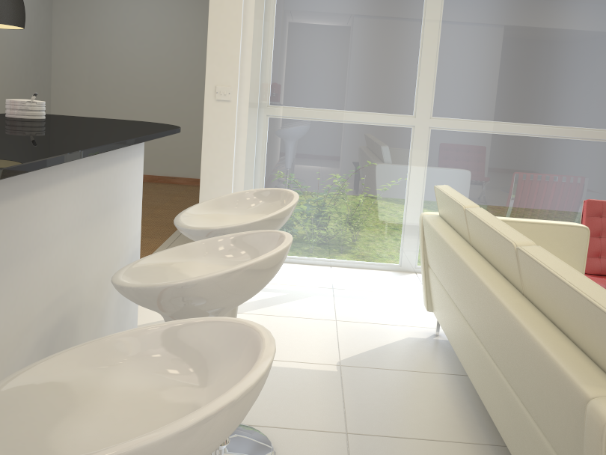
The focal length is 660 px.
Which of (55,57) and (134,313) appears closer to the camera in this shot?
(134,313)

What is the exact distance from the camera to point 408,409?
9.99ft

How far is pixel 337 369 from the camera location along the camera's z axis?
343 cm

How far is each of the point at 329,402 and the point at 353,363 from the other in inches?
19.4

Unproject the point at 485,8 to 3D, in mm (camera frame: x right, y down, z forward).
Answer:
(1418, -1697, 5070)

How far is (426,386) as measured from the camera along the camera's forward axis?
10.9 feet

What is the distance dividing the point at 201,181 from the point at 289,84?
104 centimetres

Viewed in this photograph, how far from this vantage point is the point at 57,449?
0.87 m

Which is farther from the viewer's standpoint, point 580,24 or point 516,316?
point 580,24

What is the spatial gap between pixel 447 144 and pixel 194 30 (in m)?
5.05

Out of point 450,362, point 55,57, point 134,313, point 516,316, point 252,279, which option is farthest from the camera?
point 55,57

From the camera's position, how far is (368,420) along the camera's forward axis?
2.92 meters

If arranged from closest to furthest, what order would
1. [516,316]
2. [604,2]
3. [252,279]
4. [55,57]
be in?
[252,279] → [516,316] → [604,2] → [55,57]

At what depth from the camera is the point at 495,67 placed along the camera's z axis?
5158 mm

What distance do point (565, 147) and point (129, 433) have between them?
16.5ft

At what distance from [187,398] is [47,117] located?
75.3 inches

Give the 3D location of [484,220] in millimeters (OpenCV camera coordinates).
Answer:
(740, -30, 2715)

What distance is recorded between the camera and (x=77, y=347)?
3.67 feet

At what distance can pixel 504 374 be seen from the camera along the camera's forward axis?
2.34 metres

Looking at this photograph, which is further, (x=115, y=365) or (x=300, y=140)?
(x=300, y=140)

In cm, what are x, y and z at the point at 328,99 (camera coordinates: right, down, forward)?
(21, -102, 523)

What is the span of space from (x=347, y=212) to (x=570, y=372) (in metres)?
3.78

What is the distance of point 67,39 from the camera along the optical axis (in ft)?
29.8
